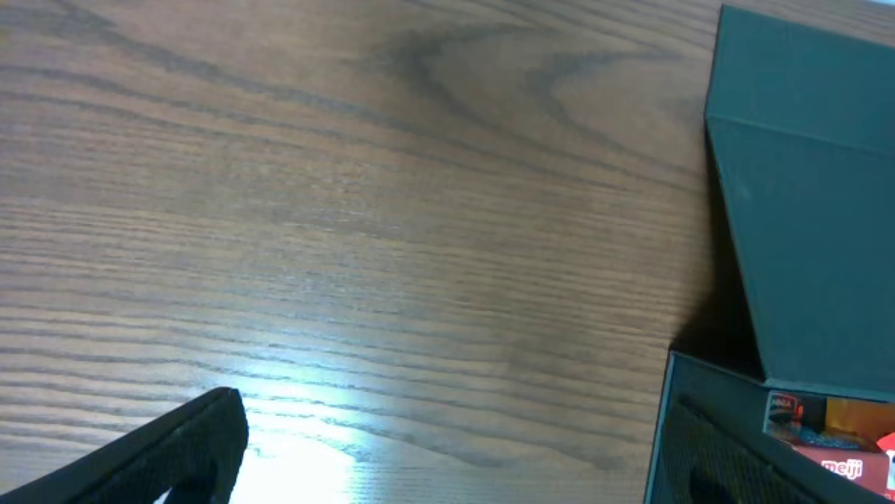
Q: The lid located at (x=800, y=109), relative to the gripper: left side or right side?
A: right
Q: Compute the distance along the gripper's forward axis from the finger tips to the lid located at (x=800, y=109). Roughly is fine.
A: 27 cm
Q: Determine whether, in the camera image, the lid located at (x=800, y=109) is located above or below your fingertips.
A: above
